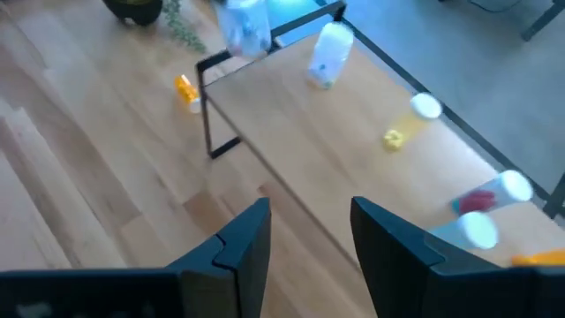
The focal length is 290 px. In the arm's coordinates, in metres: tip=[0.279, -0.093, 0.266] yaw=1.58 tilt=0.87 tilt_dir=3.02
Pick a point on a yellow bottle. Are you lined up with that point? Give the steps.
Yellow bottle: at (425, 111)
Going straight down, the gripper lands at: (262, 282)
Gap right in the image: about 0.120 m
Gap up in the image: about 0.119 m
Image right, in the arm's axes = (cos(yaw), sin(yaw)) = (cos(1.58), sin(1.58)) = (-0.009, 1.000)
Image up, in the arm's axes = (-sin(yaw), cos(yaw)) = (-1.000, -0.009)
Move = gap right * image right + gap up * image up = 0.120 * (-0.009, 1.000) + 0.119 * (-1.000, -0.009) = (-0.120, 0.119) m
Target = tip + move = (0.279, -0.093) + (-0.120, 0.119) = (0.159, 0.026) m
Length of the move = sqrt((-0.120)^2 + 0.119^2) = 0.169 m
Lined up (within 0.02 m)? 0.169 >= 0.02, so no
